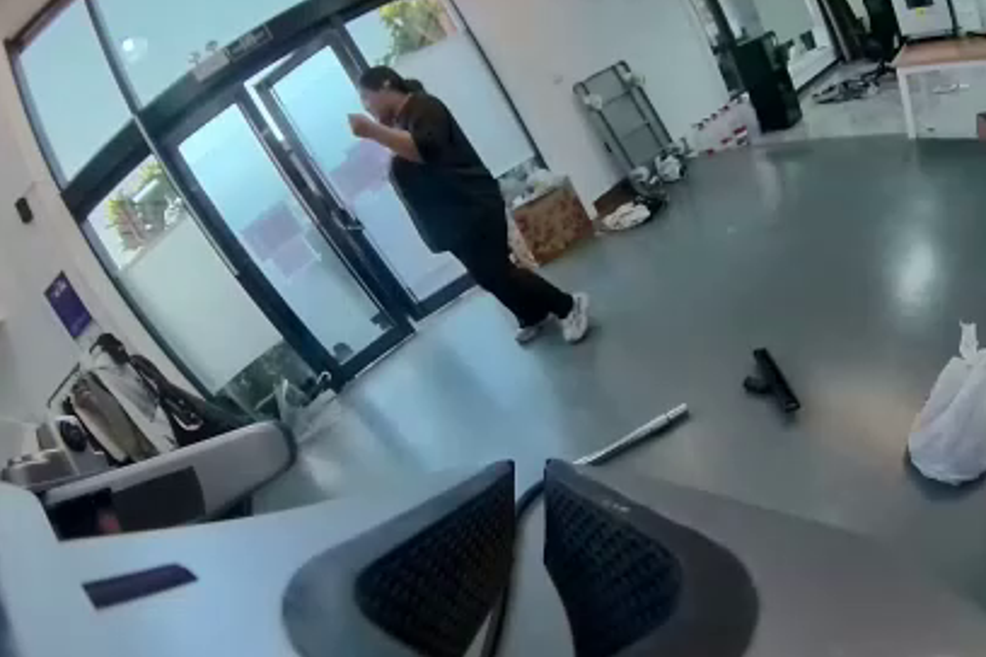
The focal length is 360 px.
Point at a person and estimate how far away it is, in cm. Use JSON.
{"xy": [457, 211], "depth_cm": 148.3}
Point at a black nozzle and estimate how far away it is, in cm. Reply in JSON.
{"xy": [769, 380], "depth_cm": 97.5}
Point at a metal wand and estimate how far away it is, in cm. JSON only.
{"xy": [631, 438], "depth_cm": 108.2}
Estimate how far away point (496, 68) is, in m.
2.809
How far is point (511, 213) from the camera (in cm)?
266.0
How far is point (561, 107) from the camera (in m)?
2.905
